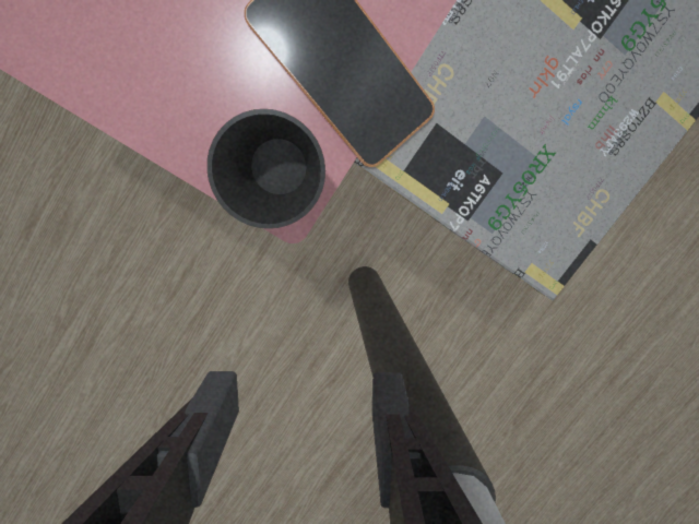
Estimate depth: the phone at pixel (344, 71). 33.3 cm.
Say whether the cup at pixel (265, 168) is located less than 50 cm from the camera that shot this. Yes
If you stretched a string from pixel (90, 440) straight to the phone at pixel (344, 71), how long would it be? I get 135.2 cm.
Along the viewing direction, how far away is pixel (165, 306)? It's 116.2 cm away.
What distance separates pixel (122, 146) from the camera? It's 105.7 cm away.
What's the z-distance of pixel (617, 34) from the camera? That's 35.1 cm.
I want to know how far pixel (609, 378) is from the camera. Roughly 132.8 cm from the viewpoint.
